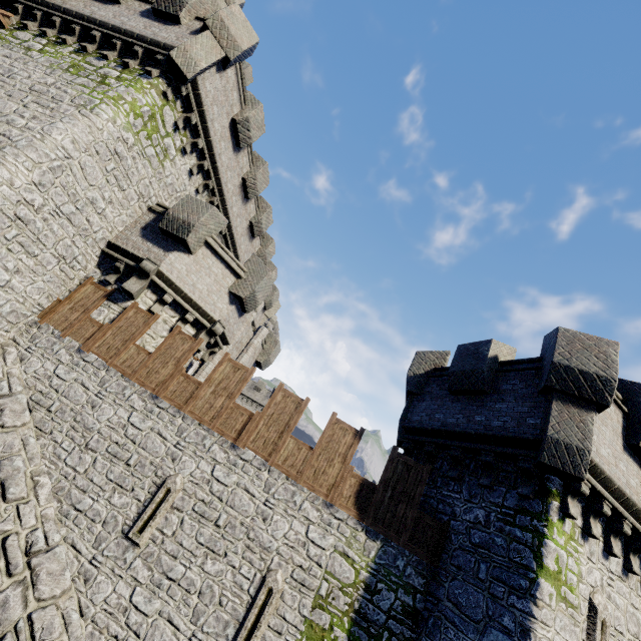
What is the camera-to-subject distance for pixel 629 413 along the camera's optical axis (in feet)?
28.4

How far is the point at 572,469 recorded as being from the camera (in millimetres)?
7172

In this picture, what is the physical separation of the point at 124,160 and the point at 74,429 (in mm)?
8897

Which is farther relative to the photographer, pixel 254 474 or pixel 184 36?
pixel 184 36

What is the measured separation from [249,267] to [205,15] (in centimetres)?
1009

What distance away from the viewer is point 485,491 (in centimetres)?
840

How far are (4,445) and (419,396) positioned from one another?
12683 mm

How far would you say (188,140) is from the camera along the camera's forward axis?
43.4 ft

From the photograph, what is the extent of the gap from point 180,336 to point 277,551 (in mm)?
6974

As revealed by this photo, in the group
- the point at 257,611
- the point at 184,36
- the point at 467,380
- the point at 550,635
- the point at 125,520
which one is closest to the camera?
the point at 550,635

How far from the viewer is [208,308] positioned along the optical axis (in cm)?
1288

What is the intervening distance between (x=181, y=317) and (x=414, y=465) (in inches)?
383

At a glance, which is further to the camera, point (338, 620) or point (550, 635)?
point (338, 620)

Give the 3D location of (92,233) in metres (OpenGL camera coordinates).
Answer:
(-8.04, 3.06, -11.30)

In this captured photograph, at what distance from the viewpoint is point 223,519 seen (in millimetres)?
8336

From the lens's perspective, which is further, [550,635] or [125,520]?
[125,520]

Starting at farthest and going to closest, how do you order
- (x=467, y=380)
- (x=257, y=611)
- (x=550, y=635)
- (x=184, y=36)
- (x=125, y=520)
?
1. (x=184, y=36)
2. (x=467, y=380)
3. (x=125, y=520)
4. (x=257, y=611)
5. (x=550, y=635)

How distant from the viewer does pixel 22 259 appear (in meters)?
9.68

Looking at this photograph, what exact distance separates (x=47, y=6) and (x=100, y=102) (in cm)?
666

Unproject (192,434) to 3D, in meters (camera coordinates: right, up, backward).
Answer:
(-3.71, -3.30, -9.31)

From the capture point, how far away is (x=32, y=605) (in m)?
7.09

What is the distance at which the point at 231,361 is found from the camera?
412 inches

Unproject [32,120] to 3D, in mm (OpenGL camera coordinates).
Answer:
(-8493, 5893, -9453)
